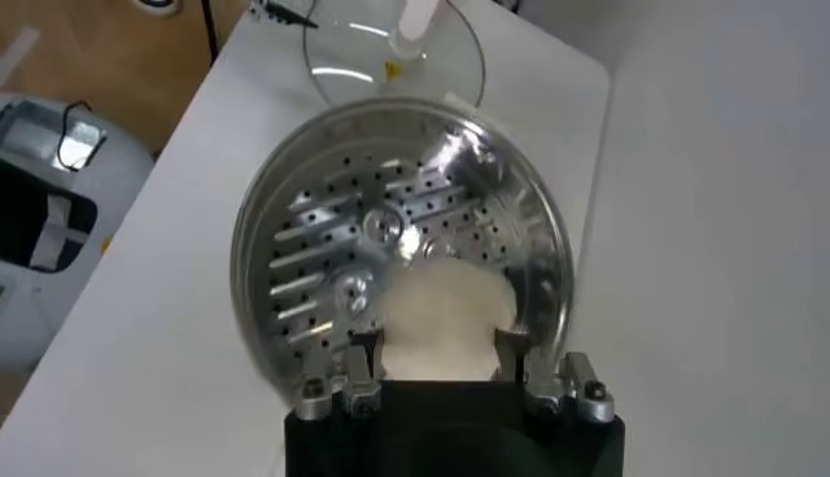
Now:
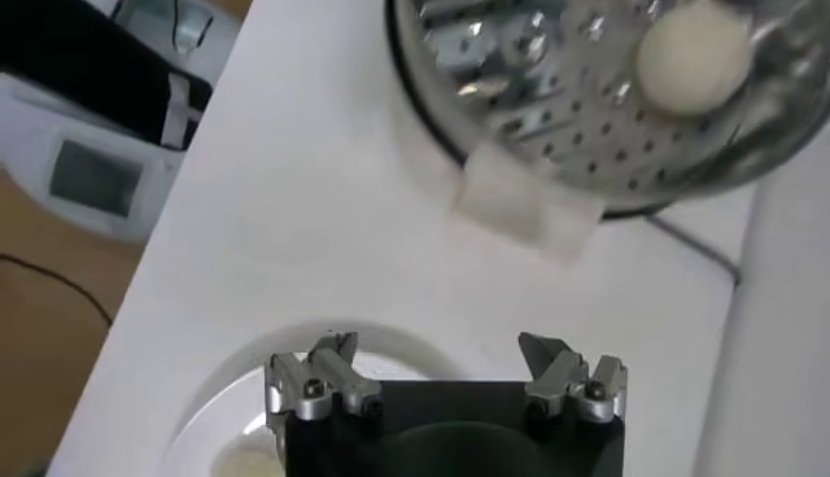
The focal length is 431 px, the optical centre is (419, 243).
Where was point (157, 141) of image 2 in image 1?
[25, 263]
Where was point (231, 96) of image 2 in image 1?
[103, 291]
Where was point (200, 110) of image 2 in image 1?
[84, 232]
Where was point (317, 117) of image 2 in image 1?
[188, 308]
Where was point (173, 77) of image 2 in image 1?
[52, 198]
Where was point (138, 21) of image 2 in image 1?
[18, 133]
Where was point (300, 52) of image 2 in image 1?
[176, 248]
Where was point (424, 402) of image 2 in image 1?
on the gripper
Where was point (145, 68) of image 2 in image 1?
[20, 193]
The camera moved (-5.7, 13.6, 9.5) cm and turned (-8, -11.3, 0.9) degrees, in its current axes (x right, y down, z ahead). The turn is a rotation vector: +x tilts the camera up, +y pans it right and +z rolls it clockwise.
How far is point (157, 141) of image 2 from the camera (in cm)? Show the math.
In image 1: (25, 263)
Lens distortion: small
With the camera's turn undone = (25, 263) rotated by (8, 11.3, -0.9) degrees = (158, 209)
Shift in y = 209 - 141 = 68 px
Pixels from centre = 209 - 243 = -34 px
Depth = (focal length × move down - pixels from centre × move ahead) / shift = (431 × 13.6 - (-34) × 9.5) / 68 = (5861.6 - (-323)) / 68 = 6184.6 / 68 = 91.0 cm
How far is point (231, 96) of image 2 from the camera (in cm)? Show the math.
In image 1: (103, 291)
Lens distortion: small
With the camera's turn undone = (103, 291) rotated by (8, 11.3, -0.9) degrees = (220, 232)
Shift in y = 232 - 96 = 136 px
Pixels from centre = 232 - 243 = -11 px
Depth = (focal length × move down - pixels from centre × move ahead) / shift = (431 × 13.6 - (-11) × 9.5) / 136 = (5861.6 - (-104.5)) / 136 = 5966.1 / 136 = 43.9 cm
